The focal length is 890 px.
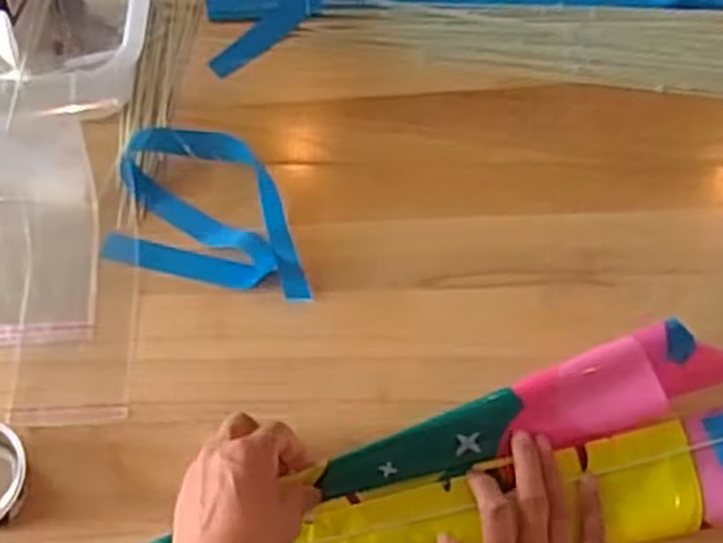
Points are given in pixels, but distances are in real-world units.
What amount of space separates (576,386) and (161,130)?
0.41m

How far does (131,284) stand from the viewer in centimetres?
71.4

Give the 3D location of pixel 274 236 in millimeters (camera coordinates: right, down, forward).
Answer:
(-70, -28, 715)

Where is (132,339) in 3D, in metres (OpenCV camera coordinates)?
(-0.177, 0.053, 0.686)

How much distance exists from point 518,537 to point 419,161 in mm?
337

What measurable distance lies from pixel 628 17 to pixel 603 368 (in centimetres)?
37.5

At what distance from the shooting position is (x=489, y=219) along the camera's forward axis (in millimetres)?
733

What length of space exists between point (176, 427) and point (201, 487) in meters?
0.12

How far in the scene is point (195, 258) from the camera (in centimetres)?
71.9

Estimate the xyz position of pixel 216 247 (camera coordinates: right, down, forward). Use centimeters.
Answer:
(-11.6, -1.8, 71.8)

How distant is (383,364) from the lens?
674 mm

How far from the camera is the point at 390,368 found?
0.67m

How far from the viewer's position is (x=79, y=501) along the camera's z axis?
2.050 feet

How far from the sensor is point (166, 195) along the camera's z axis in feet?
2.46

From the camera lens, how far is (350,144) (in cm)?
78.0

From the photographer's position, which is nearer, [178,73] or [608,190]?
[608,190]

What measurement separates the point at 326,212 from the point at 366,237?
0.04 metres

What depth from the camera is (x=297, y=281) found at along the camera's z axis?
70.4cm

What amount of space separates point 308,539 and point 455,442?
123 mm

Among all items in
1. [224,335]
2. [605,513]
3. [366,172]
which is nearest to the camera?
[605,513]

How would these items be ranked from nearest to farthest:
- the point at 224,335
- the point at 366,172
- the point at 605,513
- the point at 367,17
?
the point at 605,513 → the point at 224,335 → the point at 366,172 → the point at 367,17

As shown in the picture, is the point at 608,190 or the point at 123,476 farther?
the point at 608,190

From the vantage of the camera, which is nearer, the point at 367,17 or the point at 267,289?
the point at 267,289
